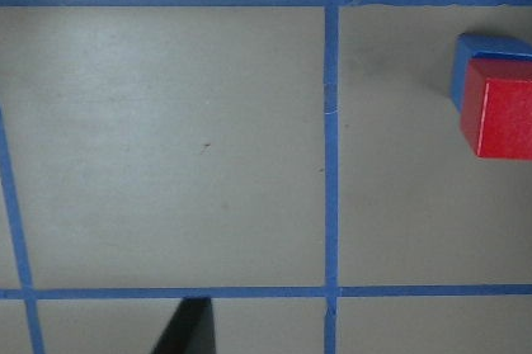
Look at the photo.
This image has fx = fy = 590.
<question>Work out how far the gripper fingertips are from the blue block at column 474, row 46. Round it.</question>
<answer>About 26 centimetres</answer>
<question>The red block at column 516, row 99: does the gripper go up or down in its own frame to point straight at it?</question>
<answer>Up</answer>
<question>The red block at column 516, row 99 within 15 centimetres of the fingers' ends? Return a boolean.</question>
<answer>False</answer>
